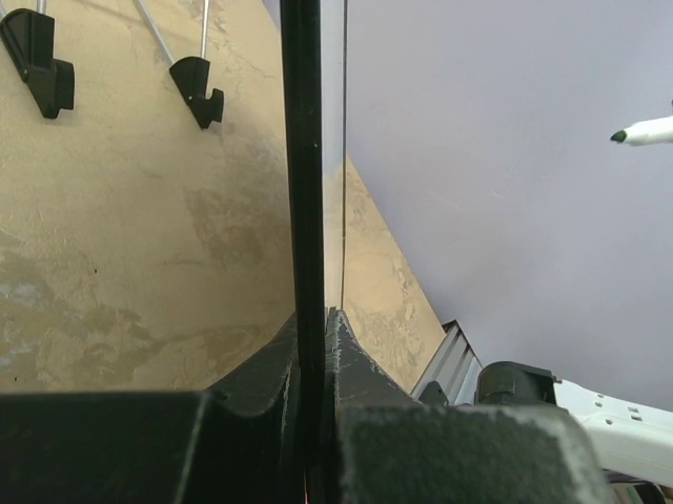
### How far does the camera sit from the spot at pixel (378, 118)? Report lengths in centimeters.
About 69.9 centimeters

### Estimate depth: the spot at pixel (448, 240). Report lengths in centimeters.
About 69.3 centimeters

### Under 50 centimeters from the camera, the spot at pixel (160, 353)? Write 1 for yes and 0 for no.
1

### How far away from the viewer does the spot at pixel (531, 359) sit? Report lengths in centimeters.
About 67.4 centimeters

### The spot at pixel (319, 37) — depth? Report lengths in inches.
About 2.5 inches

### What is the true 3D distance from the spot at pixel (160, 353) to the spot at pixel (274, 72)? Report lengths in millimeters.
About 487 millimeters

